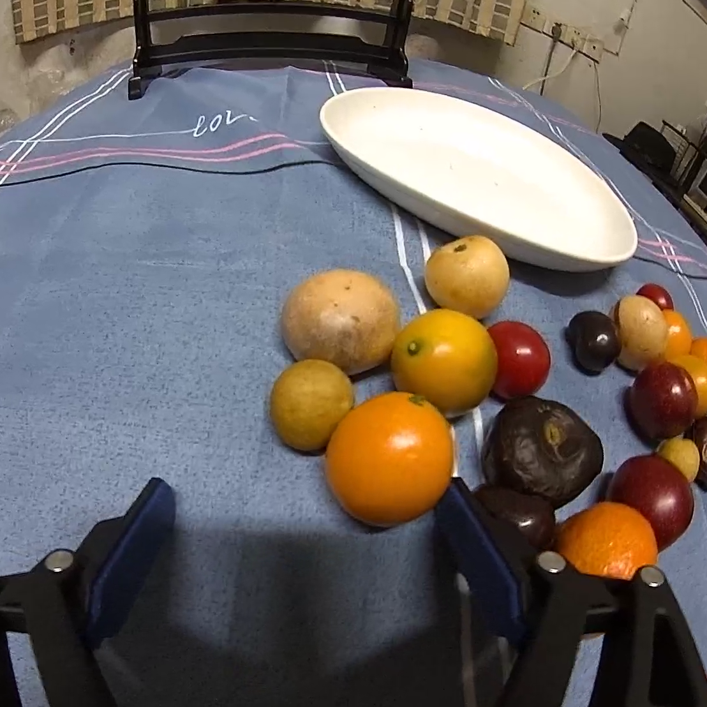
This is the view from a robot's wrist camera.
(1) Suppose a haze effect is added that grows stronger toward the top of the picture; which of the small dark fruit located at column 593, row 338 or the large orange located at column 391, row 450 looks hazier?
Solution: the small dark fruit
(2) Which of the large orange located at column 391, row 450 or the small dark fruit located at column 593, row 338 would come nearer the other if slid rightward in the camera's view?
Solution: the large orange
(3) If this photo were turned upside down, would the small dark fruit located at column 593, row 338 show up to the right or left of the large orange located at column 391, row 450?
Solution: left
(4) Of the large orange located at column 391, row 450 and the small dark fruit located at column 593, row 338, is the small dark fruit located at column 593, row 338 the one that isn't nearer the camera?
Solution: yes
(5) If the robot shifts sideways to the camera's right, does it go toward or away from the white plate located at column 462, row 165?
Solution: toward
